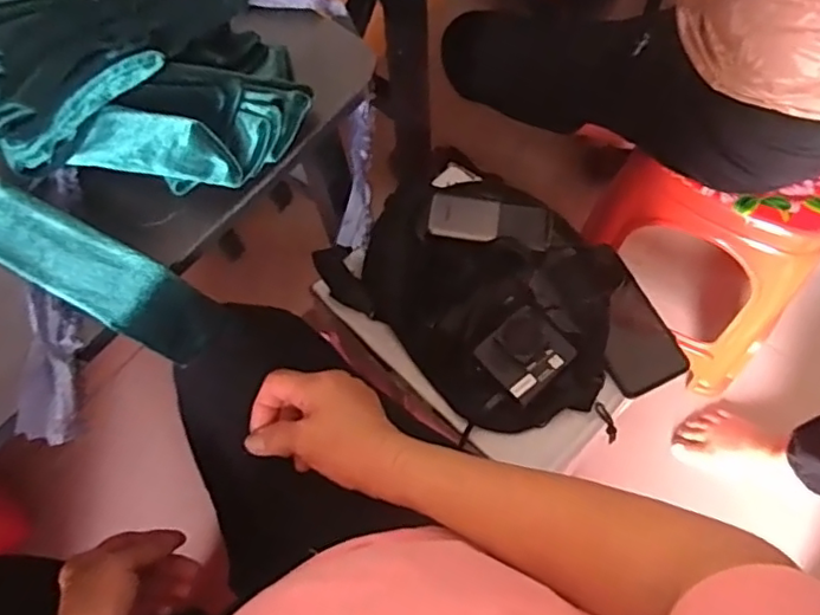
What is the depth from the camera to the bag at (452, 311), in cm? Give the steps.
Edges: (383, 207), (607, 418)
Real size across the view ≈ 31.7 cm
Size in the image = sqrt((607 - 383)^2 + (418 - 207)^2) = 308 px
Focal length ≈ 670 px
Distance from the camera = focal length * real size / size in the image = 670 * 31.7 / 308 = 69.0 cm
